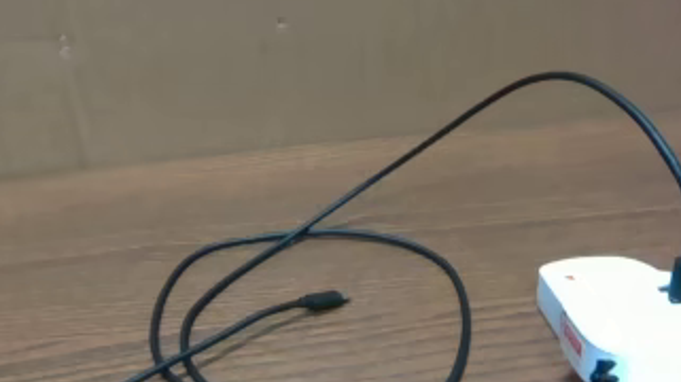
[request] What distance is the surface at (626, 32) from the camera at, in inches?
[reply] 24.4 in
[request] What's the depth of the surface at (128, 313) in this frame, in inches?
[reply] 16.5 in
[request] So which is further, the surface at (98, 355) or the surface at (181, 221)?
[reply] The surface at (181, 221)
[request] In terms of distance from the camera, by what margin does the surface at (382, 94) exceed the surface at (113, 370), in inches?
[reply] 9.8 in
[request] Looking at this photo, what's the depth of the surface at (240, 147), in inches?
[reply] 24.7 in
